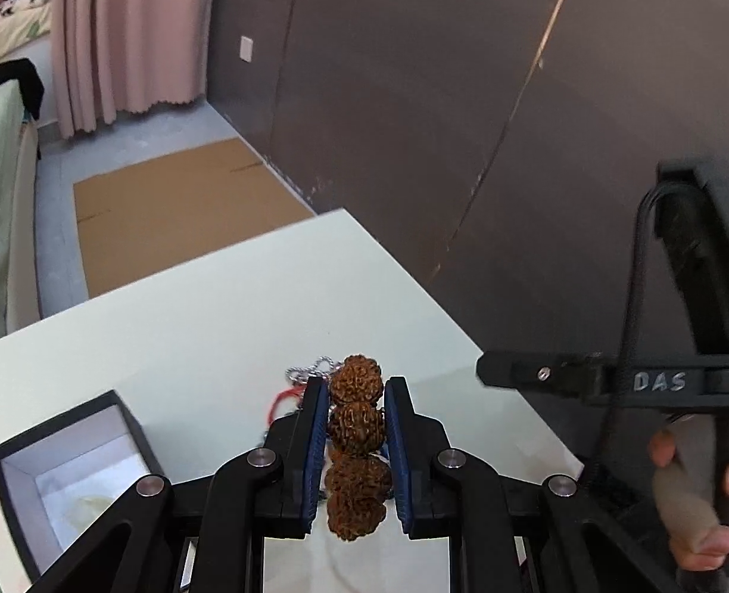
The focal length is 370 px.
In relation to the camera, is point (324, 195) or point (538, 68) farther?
point (324, 195)

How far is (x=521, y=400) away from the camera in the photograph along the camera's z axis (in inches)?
11.20

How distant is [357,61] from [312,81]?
0.640 ft

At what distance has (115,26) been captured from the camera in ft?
2.81

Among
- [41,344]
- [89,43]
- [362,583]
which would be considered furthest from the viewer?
[89,43]

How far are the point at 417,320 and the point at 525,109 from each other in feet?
1.41

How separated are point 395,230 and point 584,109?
51.2 centimetres

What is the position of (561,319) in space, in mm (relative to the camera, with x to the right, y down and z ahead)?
(354, 41, 591)

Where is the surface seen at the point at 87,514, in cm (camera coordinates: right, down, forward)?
(-17.4, 14.0, 15.2)

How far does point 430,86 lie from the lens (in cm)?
61.6

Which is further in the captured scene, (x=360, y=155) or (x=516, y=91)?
(x=360, y=155)

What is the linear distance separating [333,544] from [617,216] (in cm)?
55.2

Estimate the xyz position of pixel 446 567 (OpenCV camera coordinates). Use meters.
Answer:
(0.055, 0.179, 0.190)

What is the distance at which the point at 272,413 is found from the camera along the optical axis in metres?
0.24

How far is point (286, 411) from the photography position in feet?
0.80

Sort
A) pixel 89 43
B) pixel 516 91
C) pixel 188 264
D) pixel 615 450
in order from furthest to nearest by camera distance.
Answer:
pixel 89 43, pixel 615 450, pixel 516 91, pixel 188 264

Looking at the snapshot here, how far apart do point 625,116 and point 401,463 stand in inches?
21.87

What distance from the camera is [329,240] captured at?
1.177 ft

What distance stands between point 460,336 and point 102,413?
283 millimetres

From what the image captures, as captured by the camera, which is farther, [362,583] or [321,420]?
[362,583]

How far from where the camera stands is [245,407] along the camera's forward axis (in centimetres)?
23.8

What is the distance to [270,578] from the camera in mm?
167

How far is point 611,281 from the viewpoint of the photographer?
0.49 m
